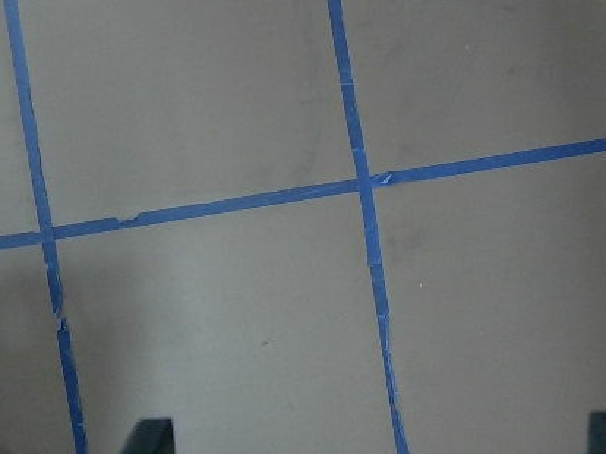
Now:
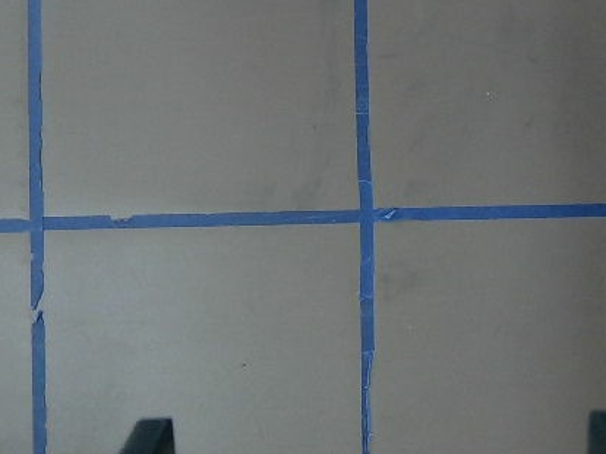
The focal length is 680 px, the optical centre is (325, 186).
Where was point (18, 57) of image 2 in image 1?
[5, 76]
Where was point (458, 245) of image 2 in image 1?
[458, 200]
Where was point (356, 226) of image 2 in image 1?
[355, 195]
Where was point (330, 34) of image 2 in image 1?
[304, 11]
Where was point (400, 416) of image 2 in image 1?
[423, 372]
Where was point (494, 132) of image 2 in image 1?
[478, 85]
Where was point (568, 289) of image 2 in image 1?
[571, 228]
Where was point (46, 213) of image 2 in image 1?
[54, 223]
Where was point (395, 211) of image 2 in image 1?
[392, 175]
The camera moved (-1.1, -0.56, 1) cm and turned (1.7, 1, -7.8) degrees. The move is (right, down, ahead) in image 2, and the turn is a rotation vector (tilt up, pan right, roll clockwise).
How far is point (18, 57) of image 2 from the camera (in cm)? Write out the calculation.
Match in image 1: (5, 76)
Lens distortion: small
Corrected for the turn = (5, 76) rotated by (-1.7, -1, 7.8) degrees = (9, 52)
Disparity in x = 9 - 18 = -9 px, too small to triangulate
Depth: about 49.9 cm
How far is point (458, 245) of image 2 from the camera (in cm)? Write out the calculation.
Match in image 1: (458, 200)
Lens distortion: small
Corrected for the turn = (458, 200) rotated by (-1.7, -1, 7.8) degrees = (441, 237)
Disparity in x = 441 - 458 = -17 px
Pixels from centre = 441 - 325 = 116 px
Depth = (focal length * move right - pixels from centre * move ahead) / disparity = (680 * (-1.1) - 116 * 1) / (-17) = (-748 - 116) / (-17) = -864 / (-17) = 50.8 cm
